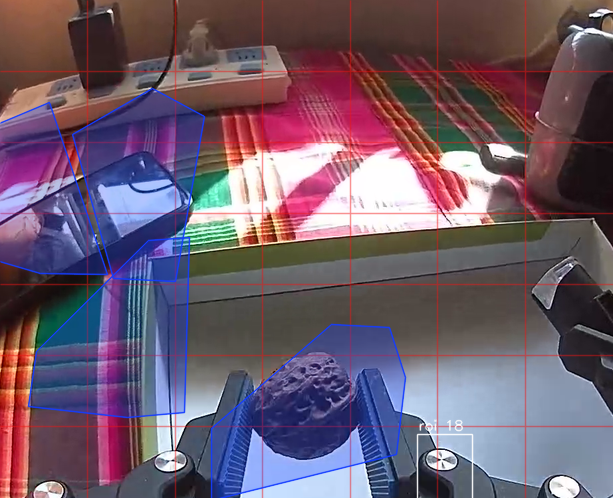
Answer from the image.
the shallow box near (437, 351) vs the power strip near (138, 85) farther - The power strip
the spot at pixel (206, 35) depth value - 31.2 centimetres
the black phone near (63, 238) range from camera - 20.1 centimetres
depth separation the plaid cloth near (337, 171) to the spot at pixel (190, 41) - 4.7 centimetres
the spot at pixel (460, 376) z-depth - 17.1 centimetres
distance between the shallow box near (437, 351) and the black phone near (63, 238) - 20.4 centimetres
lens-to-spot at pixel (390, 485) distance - 6.9 centimetres
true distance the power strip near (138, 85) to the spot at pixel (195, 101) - 4.9 centimetres
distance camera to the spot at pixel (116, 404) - 15.5 centimetres
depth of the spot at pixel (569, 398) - 16.4 centimetres
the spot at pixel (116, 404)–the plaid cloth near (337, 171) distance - 18.8 centimetres
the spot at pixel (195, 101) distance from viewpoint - 30.4 centimetres
